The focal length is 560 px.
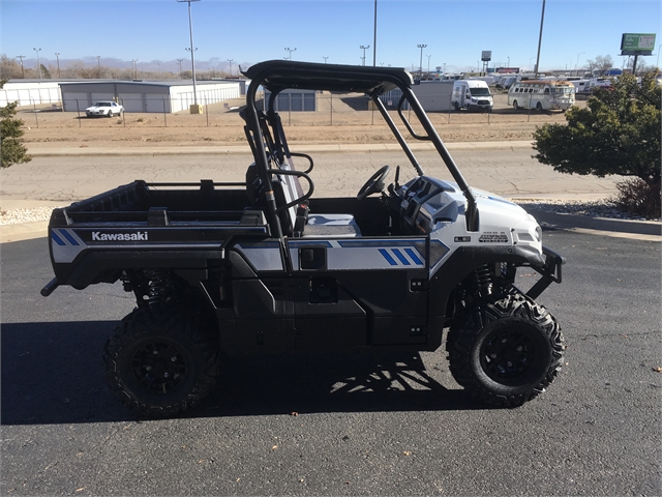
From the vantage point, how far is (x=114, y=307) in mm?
6078

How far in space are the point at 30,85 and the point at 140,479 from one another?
77.7 meters

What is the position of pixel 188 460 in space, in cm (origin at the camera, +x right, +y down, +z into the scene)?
(-86, 128, 340)

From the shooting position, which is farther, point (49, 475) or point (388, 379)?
point (388, 379)

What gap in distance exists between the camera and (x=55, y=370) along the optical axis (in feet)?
15.1

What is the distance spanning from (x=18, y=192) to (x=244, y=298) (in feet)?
41.3

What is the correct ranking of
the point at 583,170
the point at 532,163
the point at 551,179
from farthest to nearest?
the point at 532,163
the point at 551,179
the point at 583,170

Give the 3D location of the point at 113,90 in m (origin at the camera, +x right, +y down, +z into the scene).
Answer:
(-22.81, -16.53, 59.06)

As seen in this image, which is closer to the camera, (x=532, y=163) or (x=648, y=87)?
(x=648, y=87)

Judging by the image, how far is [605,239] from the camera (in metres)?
8.73

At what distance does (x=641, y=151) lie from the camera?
9125 millimetres

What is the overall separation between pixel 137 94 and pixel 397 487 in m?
59.7

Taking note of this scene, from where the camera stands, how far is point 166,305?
12.6ft

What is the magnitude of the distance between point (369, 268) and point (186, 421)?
64.0 inches

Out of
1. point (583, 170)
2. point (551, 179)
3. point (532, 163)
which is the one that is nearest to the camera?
point (583, 170)

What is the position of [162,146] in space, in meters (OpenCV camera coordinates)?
(-6.72, -4.07, 22.53)

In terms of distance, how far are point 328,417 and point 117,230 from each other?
1869mm

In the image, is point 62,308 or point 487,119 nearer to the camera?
point 62,308

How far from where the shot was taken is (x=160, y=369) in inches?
151

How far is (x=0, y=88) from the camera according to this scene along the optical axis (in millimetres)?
10250

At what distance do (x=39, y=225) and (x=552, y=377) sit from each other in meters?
9.06

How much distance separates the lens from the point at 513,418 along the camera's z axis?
3820 mm

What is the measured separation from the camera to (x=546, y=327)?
382 centimetres
